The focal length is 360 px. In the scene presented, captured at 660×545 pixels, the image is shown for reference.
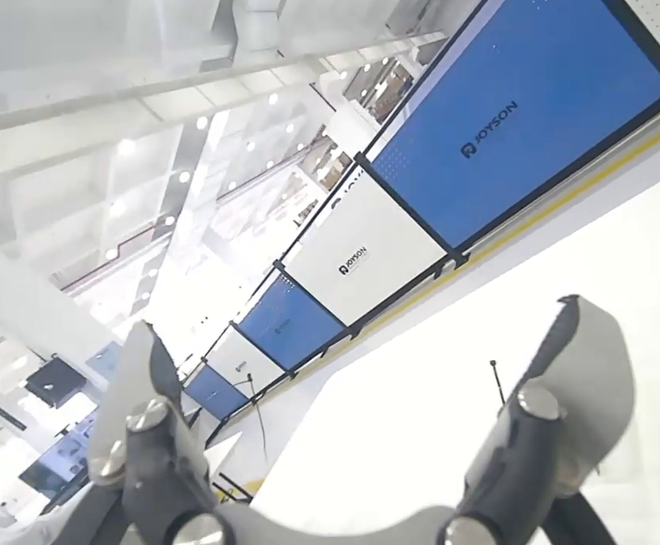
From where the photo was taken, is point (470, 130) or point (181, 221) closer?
point (470, 130)

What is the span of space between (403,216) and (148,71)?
314.8cm

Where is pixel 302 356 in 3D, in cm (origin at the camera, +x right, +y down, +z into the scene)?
(-28.1, 95.2, 390.2)

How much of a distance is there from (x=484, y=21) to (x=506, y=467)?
2.298 meters

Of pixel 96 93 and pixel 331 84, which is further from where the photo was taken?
pixel 331 84

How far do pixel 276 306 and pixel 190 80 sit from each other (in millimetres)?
2748

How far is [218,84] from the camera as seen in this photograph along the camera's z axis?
441.5 cm

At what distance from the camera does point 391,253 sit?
279.7cm

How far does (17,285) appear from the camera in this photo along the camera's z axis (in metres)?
3.663

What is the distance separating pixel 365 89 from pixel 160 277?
4.103 metres

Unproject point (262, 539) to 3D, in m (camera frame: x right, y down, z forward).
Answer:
(-0.012, 0.047, 0.059)

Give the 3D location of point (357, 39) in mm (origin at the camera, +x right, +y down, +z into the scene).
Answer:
(438, -3364, 5359)

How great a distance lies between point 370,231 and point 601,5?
175.2 centimetres

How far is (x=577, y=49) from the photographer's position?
1.678 meters

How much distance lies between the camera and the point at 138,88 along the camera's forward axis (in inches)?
156.05

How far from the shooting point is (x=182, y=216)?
518.9 centimetres

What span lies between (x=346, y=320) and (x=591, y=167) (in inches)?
88.90

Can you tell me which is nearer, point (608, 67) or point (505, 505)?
point (505, 505)

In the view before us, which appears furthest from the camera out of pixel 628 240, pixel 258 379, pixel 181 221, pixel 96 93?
pixel 181 221

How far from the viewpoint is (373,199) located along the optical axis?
2.620 m

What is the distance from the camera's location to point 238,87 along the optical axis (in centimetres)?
453.5

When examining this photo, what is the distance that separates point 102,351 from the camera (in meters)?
3.865

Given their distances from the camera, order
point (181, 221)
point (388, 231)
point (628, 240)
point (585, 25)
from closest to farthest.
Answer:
point (628, 240)
point (585, 25)
point (388, 231)
point (181, 221)
